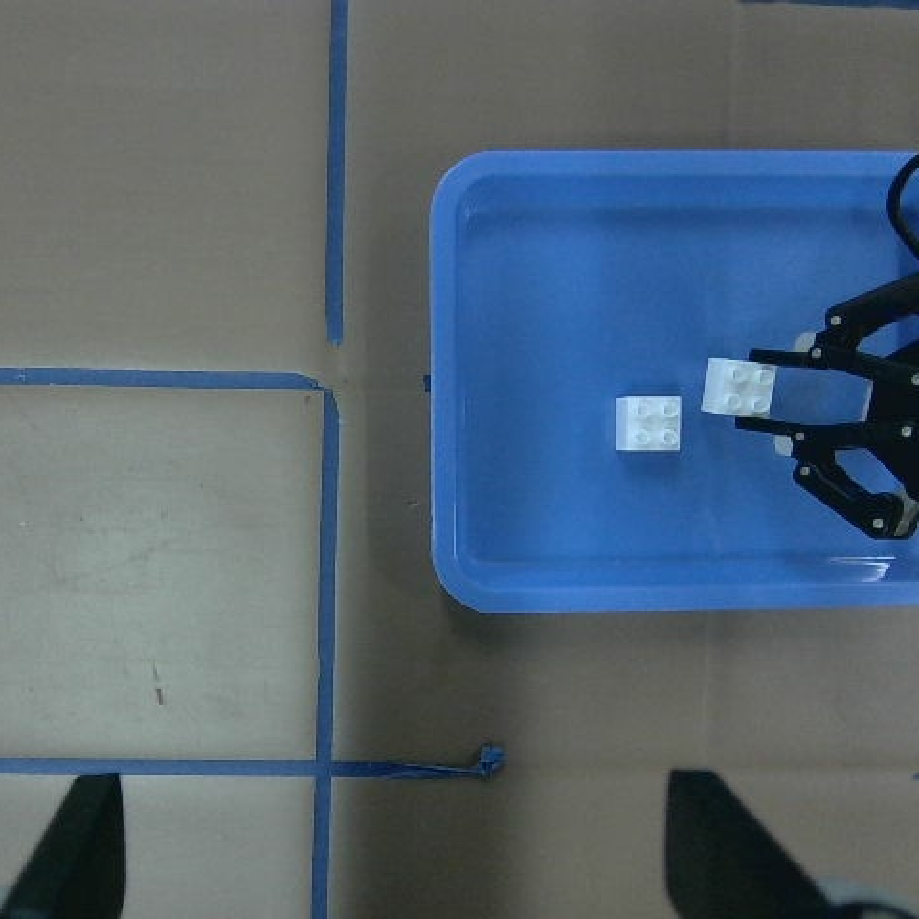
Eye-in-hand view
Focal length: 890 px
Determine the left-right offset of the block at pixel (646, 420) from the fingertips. Right by 174 mm.
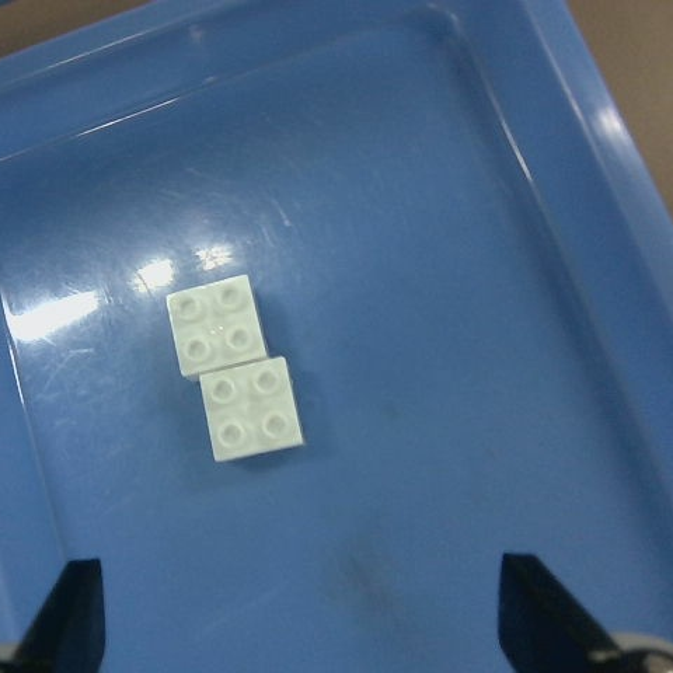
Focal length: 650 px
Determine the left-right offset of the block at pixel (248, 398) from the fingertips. Left by 13 mm.
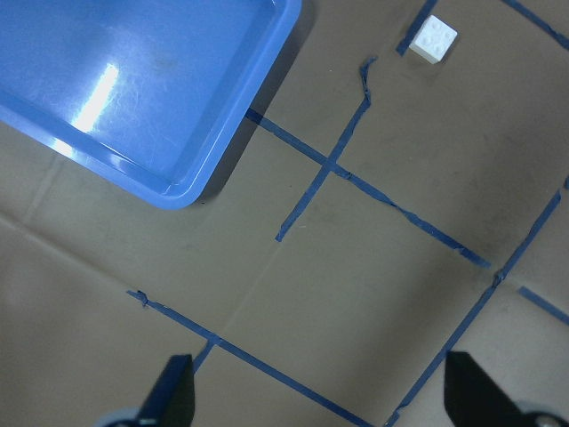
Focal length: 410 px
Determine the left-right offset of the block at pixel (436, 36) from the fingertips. Right by 135 mm.
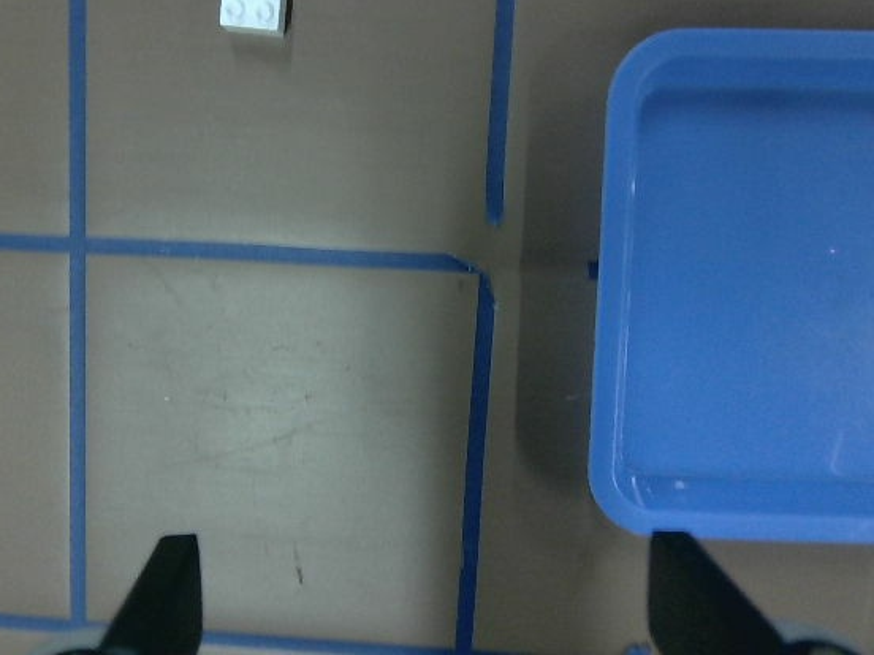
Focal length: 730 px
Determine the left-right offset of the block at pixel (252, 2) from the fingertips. Left by 77 mm.
